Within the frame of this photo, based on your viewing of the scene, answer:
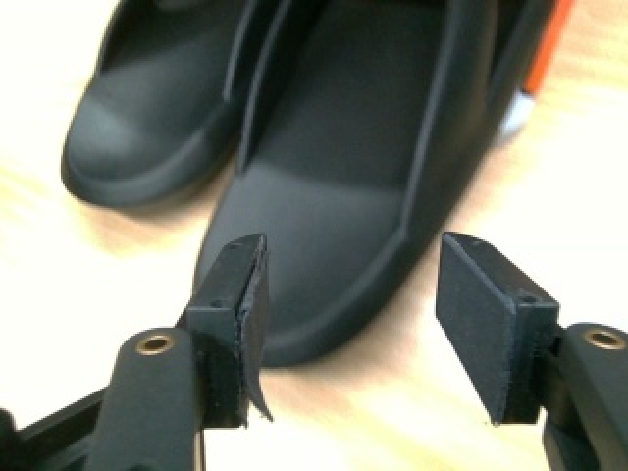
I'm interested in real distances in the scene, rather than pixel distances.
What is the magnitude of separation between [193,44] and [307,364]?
17.9 cm

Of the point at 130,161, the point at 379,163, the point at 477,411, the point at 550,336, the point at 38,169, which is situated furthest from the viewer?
the point at 38,169

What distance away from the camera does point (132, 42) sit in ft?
0.784

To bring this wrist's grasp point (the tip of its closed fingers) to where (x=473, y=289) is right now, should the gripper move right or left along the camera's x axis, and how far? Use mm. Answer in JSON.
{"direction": "right", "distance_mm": 22}

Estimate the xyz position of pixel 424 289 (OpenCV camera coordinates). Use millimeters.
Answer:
(47, 23, 181)

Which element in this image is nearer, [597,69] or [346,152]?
[346,152]

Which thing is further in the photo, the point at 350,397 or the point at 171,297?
the point at 171,297

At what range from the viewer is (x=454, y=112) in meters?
0.158

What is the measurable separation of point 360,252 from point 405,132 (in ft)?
0.191

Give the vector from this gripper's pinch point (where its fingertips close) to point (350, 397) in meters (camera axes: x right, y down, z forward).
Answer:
(0.004, 0.057, 0.053)

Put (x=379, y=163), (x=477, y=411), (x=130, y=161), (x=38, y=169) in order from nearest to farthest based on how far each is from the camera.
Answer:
(x=477, y=411), (x=379, y=163), (x=130, y=161), (x=38, y=169)

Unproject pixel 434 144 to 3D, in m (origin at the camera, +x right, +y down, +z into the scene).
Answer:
(0.045, -0.034, 0.158)

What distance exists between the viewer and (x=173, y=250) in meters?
0.209

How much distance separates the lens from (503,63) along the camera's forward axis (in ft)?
0.571

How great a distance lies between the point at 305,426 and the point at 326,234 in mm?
76

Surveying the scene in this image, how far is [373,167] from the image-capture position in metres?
0.186

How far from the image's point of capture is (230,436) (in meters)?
0.166

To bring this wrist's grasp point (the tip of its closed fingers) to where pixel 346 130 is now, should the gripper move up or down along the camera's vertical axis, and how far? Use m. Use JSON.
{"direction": "up", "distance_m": 0.055}

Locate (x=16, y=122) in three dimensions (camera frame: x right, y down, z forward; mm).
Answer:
(-190, -72, 273)

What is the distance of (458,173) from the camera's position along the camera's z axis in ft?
0.568

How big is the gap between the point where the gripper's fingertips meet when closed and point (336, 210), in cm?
7.3

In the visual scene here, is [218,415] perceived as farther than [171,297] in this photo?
No

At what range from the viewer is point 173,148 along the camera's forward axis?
0.685 feet

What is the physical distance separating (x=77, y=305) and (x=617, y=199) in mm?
253

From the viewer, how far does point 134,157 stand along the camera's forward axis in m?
0.209

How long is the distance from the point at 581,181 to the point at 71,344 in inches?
9.64

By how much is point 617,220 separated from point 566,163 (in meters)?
0.035
